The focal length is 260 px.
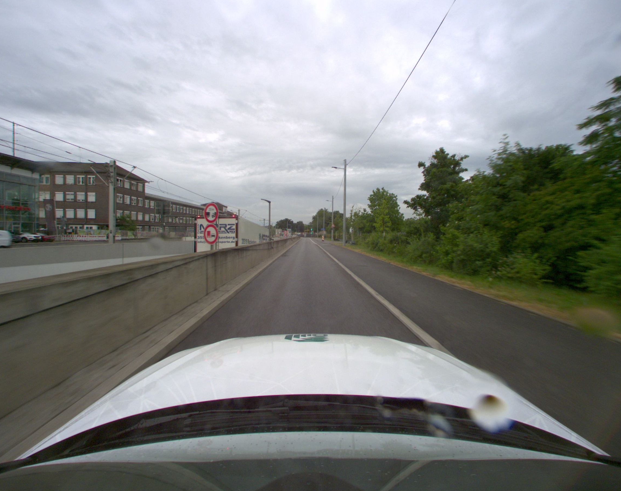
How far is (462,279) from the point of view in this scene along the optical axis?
28.0ft

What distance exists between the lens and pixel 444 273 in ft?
32.4

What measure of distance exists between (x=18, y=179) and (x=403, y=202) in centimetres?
5481

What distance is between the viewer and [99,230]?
168 feet

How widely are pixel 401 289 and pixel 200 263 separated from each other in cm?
499

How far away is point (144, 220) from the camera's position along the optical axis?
7256 centimetres

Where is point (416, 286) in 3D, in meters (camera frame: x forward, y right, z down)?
(7.50, 2.95, 1.11)

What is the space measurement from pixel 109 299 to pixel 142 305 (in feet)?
2.12

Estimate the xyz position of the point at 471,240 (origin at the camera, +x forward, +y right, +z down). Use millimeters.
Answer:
(10435, 6245, -219)

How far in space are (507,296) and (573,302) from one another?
50.2 inches

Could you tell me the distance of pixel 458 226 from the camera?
1408 cm

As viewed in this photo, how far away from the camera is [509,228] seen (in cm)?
1095

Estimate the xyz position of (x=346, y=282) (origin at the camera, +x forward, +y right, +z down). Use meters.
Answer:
(8.42, 1.13, 1.14)

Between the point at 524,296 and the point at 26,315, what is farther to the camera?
the point at 524,296

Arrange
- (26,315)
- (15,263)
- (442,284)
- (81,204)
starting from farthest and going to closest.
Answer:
1. (81,204)
2. (15,263)
3. (442,284)
4. (26,315)

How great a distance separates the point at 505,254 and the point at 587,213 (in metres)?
3.00

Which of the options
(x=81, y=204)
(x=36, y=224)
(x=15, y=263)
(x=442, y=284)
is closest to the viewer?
(x=442, y=284)

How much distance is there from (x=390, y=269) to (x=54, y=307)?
10.2 meters

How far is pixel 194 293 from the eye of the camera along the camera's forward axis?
555 cm

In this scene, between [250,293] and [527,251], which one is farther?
[527,251]

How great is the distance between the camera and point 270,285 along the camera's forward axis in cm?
803

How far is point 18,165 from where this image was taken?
37067mm

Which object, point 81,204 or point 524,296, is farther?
point 81,204
